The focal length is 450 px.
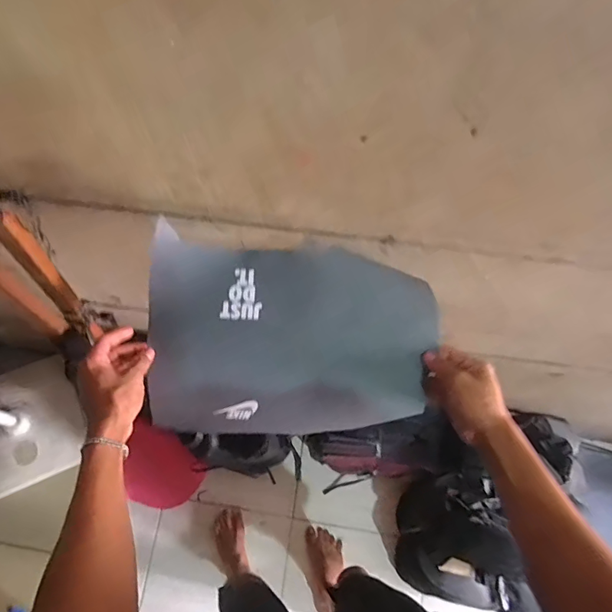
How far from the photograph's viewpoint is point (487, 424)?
1.665ft

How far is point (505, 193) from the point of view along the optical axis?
522 millimetres

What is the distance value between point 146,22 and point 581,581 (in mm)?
627

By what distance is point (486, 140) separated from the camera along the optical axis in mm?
476

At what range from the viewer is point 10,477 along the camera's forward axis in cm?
117.7

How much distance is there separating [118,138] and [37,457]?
1076mm

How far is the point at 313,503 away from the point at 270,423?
77.0cm

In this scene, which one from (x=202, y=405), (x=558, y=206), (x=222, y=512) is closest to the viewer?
(x=558, y=206)

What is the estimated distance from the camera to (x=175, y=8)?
1.317 feet

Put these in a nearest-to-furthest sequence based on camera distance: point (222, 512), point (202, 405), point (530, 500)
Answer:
point (530, 500), point (202, 405), point (222, 512)

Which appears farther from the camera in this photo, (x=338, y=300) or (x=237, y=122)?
(x=338, y=300)

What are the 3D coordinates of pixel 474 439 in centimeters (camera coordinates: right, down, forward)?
(19.1, 15.4, 51.9)

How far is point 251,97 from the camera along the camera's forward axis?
46.7 centimetres

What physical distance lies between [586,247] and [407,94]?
1.002 ft

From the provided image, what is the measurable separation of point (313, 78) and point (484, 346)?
1.994 ft

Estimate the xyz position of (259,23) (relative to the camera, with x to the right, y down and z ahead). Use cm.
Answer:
(-4.0, -23.5, 40.4)

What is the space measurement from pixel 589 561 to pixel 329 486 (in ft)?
3.08

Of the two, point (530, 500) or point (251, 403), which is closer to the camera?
point (530, 500)

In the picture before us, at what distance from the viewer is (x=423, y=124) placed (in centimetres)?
47.4

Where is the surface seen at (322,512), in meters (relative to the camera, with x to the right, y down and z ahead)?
(0.046, 0.592, 1.251)

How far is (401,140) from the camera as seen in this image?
49.4 cm

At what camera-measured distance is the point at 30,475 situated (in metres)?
1.20

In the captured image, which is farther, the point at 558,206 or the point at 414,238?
the point at 414,238
